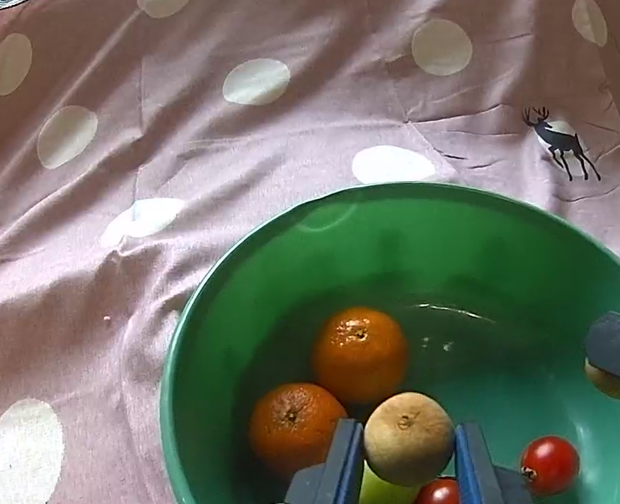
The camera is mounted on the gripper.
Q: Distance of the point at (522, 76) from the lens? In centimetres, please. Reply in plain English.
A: It's 40.3 centimeters away.
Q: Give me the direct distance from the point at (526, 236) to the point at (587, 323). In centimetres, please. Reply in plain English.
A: The distance is about 5.5 centimeters.
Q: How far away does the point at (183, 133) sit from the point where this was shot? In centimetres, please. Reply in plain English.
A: The depth is 38.5 centimeters.
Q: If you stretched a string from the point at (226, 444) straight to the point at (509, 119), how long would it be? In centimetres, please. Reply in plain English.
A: Close to 40.1 centimeters.
